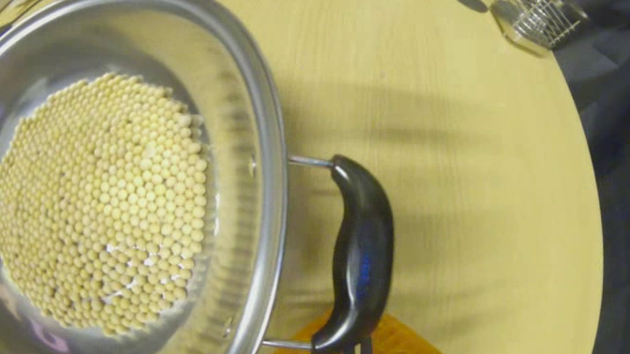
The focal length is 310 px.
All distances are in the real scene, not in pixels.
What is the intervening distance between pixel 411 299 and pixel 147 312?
15.6cm

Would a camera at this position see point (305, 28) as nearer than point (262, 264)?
No

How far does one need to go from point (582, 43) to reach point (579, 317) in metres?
0.61

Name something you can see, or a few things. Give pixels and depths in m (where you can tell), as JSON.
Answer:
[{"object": "wire basket", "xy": [536, 13]}, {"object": "steel pot", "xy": [102, 205], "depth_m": 0.146}]

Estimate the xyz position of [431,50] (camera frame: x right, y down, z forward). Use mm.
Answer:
(103, -136, 240)

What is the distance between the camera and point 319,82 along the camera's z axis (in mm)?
204

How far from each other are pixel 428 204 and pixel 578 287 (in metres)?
0.19

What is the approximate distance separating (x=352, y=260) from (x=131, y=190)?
0.444 feet

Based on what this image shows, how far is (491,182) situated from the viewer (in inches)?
7.85

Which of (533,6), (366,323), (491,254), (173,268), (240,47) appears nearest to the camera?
(366,323)

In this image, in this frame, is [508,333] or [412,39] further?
[412,39]

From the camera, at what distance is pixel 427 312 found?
0.522 ft

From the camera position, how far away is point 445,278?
6.63 inches

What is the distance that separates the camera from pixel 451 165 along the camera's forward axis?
0.20 metres

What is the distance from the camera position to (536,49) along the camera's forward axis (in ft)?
0.85

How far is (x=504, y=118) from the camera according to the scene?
226mm

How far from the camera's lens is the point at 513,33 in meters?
0.26

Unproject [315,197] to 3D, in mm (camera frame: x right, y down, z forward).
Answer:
(0, 13, 175)
